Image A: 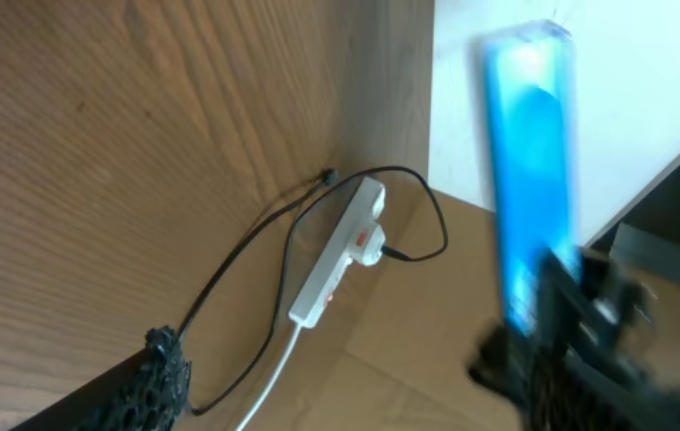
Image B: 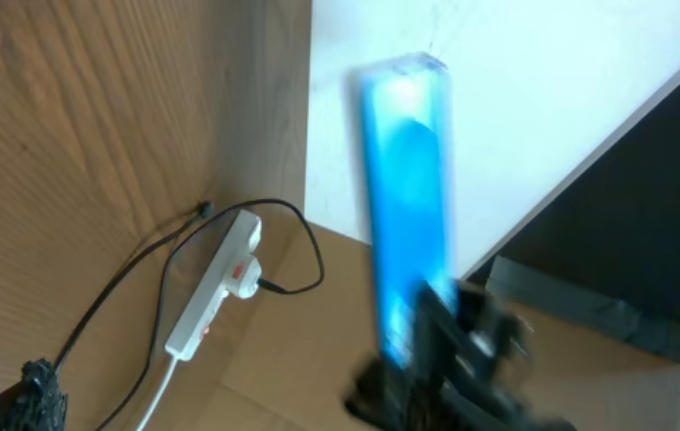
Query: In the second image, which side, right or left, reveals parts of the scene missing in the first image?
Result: Right.
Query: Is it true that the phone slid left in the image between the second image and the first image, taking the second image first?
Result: No.
